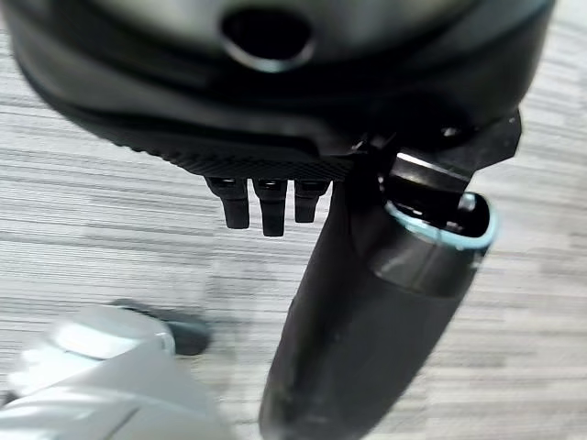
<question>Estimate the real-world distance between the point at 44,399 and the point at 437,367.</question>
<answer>26.4 inches.</answer>
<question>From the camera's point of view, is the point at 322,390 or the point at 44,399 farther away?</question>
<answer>The point at 44,399.</answer>
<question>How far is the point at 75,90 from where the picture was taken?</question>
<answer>1.9 inches.</answer>
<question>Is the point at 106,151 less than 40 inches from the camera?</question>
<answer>Yes.</answer>
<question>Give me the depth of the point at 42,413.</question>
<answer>8.1 inches.</answer>
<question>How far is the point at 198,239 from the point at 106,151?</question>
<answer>9.4 inches.</answer>
